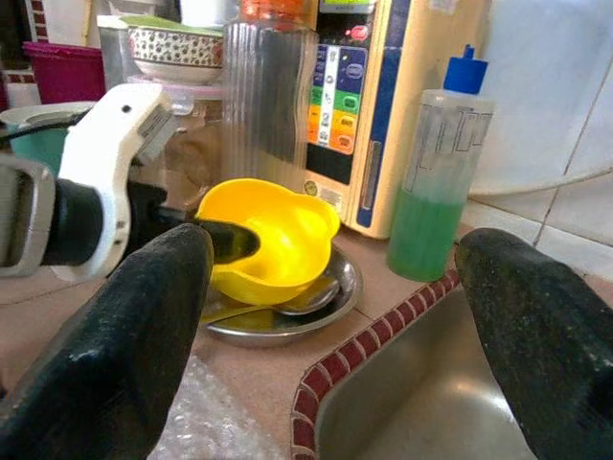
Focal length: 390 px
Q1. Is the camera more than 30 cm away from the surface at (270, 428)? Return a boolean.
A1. false

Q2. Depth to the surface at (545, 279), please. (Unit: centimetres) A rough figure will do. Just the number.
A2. 7

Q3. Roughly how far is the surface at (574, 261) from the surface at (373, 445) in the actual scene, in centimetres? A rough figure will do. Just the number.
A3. 31

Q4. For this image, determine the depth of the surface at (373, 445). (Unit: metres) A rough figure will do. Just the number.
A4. 0.35

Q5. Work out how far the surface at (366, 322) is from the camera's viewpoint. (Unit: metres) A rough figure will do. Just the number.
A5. 0.31

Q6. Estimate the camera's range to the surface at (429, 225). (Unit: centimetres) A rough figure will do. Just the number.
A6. 35

